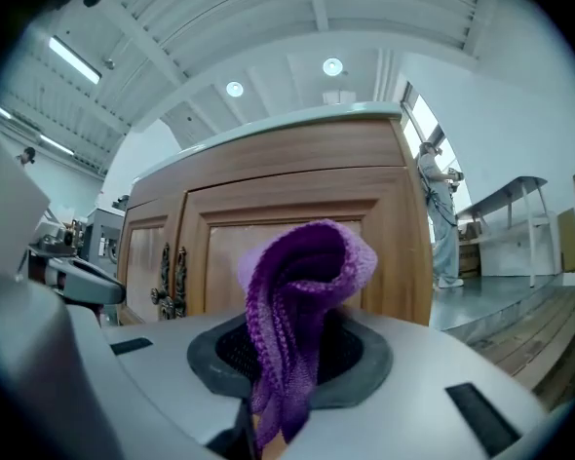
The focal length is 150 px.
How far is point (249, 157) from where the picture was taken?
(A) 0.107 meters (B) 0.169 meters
(B) 0.169 meters
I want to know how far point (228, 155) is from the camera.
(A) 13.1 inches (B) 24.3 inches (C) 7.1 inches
(C) 7.1 inches
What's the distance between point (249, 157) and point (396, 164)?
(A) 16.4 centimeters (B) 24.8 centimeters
(A) 16.4 centimeters
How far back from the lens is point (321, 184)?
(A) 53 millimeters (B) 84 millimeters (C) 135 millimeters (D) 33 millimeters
(C) 135 millimeters
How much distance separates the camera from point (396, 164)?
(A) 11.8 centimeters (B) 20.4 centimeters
(A) 11.8 centimeters
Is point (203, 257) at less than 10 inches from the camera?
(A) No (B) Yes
(B) Yes
